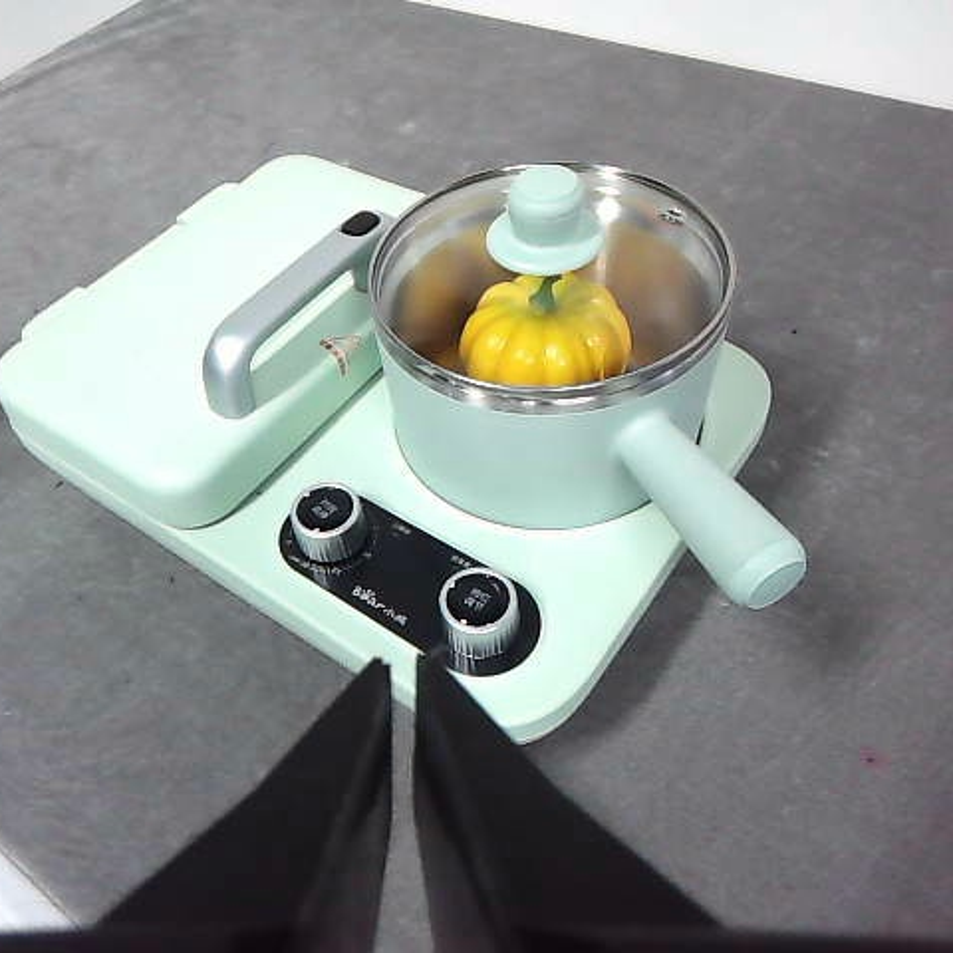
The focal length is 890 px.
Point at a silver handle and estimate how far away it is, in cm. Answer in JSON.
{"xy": [346, 249], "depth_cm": 45.1}
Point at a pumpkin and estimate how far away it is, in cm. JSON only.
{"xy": [539, 332], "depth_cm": 42.4}
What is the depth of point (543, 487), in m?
0.389
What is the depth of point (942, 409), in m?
0.503
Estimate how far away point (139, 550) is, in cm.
50.1
